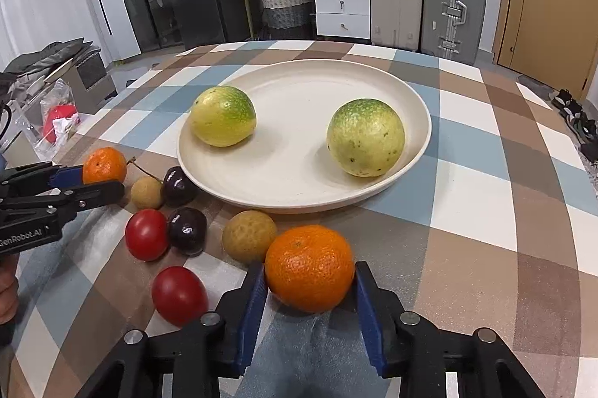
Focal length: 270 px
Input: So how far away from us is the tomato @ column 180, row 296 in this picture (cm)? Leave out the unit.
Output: 12.2
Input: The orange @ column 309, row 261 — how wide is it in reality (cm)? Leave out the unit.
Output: 4.2
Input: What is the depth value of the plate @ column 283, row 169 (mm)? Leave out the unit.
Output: 206
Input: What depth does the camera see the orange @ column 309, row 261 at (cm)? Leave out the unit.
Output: 11.3
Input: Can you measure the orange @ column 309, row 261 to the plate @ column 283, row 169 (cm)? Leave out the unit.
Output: 10.9
